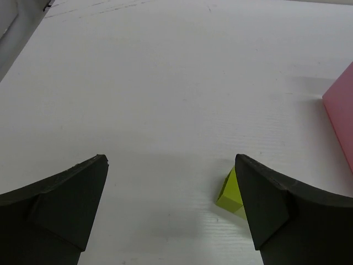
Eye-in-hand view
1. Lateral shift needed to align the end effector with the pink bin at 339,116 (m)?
0.201 m right, approximately.
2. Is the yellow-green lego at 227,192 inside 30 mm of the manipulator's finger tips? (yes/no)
no
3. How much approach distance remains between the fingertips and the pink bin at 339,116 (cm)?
I'd say 9.9 cm.
